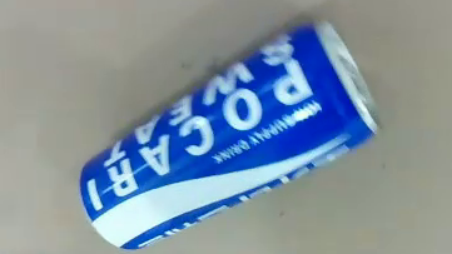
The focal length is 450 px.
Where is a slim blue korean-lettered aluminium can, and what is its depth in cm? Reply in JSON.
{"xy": [291, 108], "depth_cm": 15.6}
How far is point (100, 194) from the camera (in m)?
0.192
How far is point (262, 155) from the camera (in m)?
0.165
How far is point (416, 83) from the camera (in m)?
0.192
